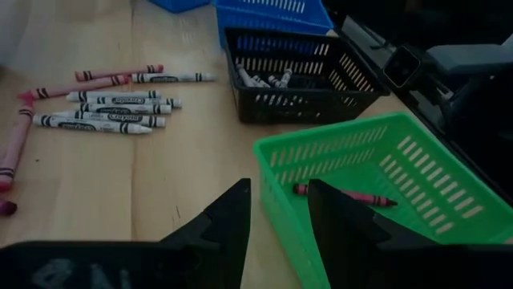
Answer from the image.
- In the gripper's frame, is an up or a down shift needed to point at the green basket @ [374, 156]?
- down
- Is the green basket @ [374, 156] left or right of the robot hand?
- right
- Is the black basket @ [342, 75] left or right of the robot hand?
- right
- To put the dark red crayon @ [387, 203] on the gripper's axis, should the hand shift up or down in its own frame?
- down
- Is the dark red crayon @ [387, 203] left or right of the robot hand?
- right
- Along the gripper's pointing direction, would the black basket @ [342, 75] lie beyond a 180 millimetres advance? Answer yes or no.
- yes
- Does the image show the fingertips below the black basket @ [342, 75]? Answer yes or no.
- yes
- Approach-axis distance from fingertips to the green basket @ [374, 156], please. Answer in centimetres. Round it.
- 14 centimetres
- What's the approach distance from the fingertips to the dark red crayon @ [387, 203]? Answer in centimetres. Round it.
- 10 centimetres
